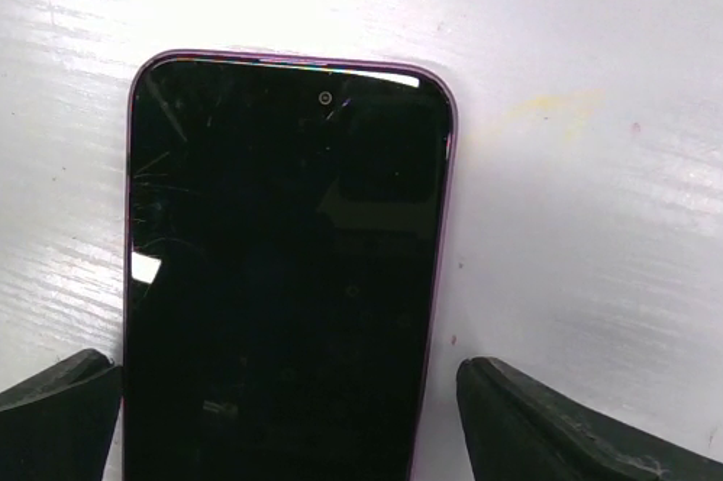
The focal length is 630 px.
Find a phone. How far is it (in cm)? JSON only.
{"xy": [289, 151], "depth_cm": 13.7}
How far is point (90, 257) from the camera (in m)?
0.15
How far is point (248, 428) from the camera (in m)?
0.15
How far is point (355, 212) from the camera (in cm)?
13.9
